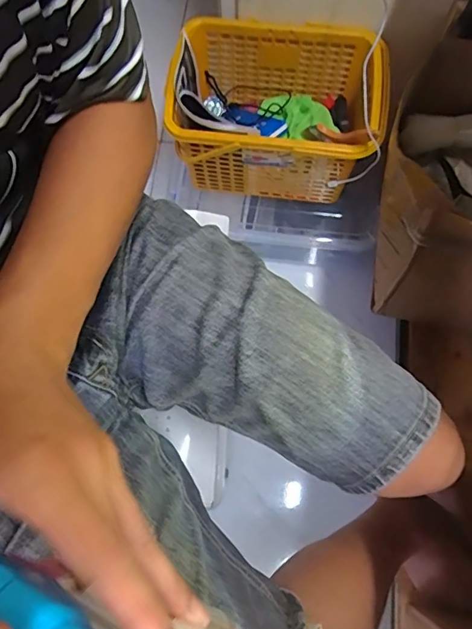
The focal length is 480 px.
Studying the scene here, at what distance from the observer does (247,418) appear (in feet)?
1.343

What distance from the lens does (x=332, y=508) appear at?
0.853 meters

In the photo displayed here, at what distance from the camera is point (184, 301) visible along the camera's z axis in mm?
412

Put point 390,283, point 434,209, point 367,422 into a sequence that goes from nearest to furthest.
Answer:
point 367,422, point 434,209, point 390,283

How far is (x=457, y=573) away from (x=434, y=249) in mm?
474

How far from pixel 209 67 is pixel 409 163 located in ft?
1.407

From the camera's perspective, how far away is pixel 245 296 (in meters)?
0.403

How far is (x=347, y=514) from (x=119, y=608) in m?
0.751

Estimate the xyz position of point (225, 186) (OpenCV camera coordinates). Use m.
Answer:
(-0.020, -0.241, 0.902)

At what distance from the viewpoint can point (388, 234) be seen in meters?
0.758

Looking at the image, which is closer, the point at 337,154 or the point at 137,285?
the point at 137,285

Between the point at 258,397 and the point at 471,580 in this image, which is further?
the point at 471,580

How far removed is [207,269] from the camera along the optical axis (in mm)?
418

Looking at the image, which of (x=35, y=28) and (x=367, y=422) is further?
(x=367, y=422)

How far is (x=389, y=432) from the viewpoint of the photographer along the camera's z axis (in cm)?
35.7

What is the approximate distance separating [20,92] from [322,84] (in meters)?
0.770

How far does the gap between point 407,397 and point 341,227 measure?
0.628 meters

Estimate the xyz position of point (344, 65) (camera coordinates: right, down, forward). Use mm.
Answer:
(194, -443, 850)

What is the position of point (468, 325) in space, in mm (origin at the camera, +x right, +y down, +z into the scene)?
(391, 19, 804)

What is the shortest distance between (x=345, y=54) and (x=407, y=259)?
1.255 ft

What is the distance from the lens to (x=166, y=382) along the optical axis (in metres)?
0.438

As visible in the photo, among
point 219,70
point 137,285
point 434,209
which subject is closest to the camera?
point 137,285

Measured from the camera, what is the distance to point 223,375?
0.404m
